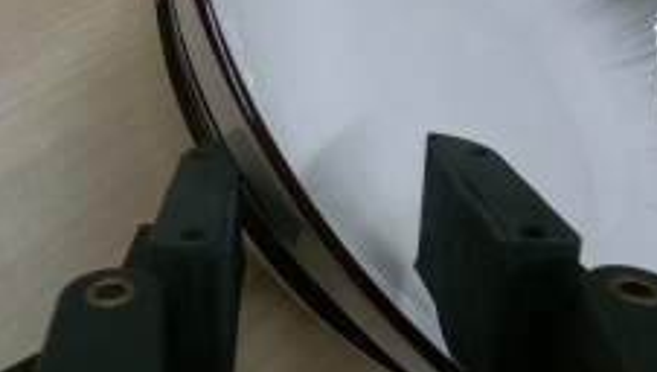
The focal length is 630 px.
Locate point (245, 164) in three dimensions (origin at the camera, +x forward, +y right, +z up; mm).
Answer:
(92, -12, 3)

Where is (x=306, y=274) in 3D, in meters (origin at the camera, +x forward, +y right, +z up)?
(0.094, -0.003, -0.013)

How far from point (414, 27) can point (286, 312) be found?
0.09 meters

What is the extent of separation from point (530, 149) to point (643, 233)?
0.142ft

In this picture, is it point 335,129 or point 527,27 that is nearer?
point 335,129

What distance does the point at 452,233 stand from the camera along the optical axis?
0.09m

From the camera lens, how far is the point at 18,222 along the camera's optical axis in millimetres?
126

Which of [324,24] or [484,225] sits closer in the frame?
[484,225]

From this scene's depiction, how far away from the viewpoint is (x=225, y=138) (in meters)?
0.10

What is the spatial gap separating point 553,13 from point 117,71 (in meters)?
0.14

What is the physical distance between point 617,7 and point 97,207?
0.17m

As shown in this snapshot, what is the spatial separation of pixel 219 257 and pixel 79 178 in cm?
7.9

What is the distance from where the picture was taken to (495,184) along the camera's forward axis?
0.275ft

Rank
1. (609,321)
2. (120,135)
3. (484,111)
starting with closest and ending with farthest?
(609,321) → (120,135) → (484,111)

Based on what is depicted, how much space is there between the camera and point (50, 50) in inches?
5.64

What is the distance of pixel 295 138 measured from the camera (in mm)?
136

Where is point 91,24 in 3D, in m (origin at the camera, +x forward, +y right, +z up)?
(0.151, -0.059, 0.040)

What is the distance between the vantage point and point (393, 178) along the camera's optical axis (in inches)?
5.96

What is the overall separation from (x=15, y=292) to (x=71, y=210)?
0.066 ft

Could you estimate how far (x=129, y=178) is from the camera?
14.2 centimetres

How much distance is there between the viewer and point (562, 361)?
0.07m

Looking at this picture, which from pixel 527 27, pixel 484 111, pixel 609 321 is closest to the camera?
pixel 609 321

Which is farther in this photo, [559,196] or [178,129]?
[559,196]
